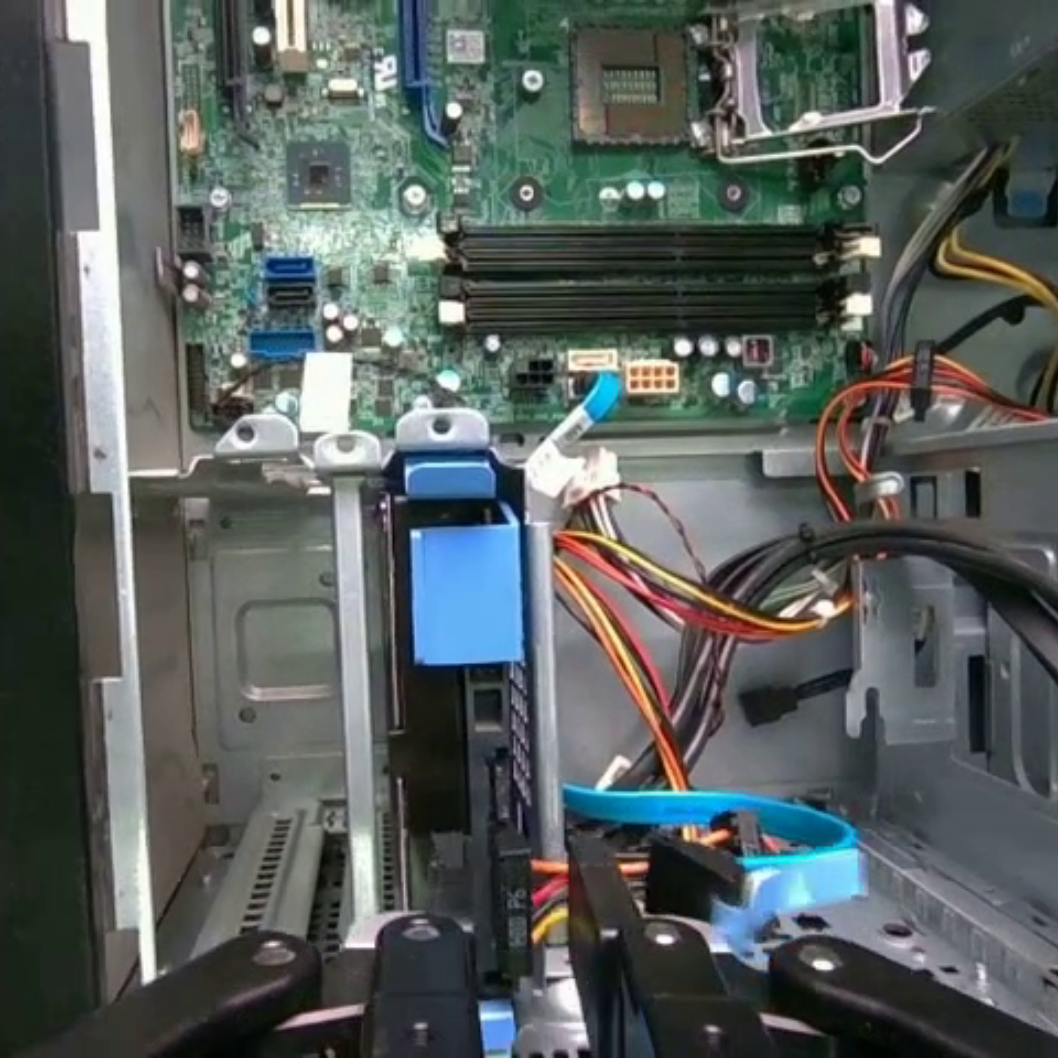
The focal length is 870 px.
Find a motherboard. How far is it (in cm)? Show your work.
Pixel: (466, 197)
Endpoints: (175, 216), (860, 216)
Size in the image = 860 - 175 = 685 px
True size ≈ 24.1 cm
Distance from the camera = focal length · true size / size in the image = 870 · 24.1 / 685 = 30.6 cm
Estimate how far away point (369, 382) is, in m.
0.299
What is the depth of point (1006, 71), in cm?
25.5
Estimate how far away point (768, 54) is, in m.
0.306
